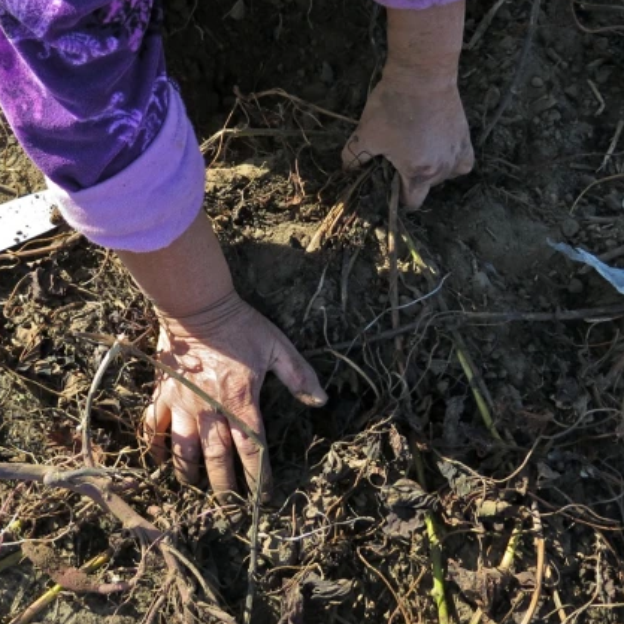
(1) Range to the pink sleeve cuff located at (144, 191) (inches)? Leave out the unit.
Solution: 34.5
